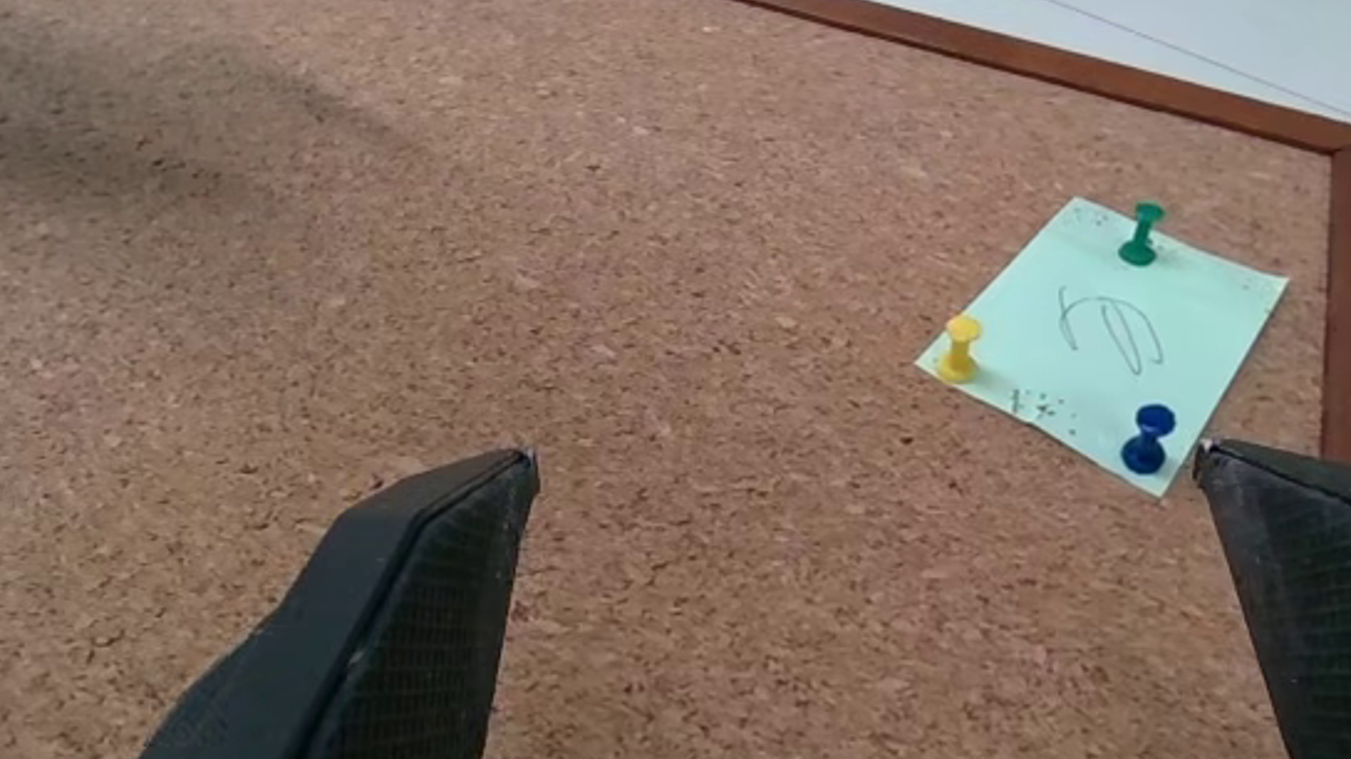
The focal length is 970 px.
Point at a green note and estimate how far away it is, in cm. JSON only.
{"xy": [1104, 341], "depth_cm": 19.0}
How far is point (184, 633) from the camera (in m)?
0.135
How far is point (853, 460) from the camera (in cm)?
16.6
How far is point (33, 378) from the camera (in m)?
0.166
